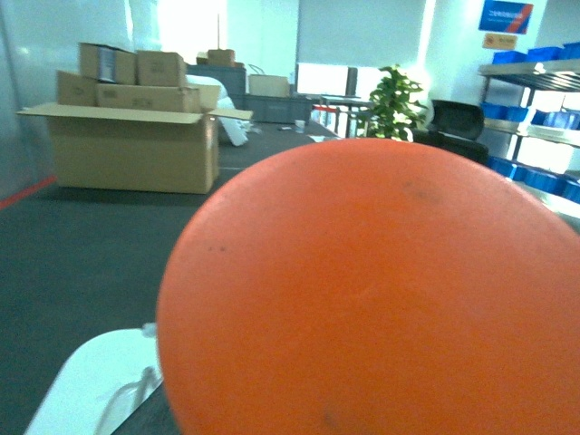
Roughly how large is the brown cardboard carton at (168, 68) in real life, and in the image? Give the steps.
True size ≈ 13.6 cm
Endpoints: (138, 68), (186, 68)
Size in pixels = 186 - 138 = 48 px
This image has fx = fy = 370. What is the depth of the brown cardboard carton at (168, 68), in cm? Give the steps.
Distance = focal length · true size / size in pixels = 370 · 13.6 / 48 = 104.8 cm
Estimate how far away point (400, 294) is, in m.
0.06
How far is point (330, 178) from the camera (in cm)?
7.3
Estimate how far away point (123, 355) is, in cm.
48.3
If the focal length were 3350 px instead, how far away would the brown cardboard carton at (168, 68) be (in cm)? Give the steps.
Distance = focal length · true size / size in pixels = 3350 · 13.6 / 48 = 949.2 cm
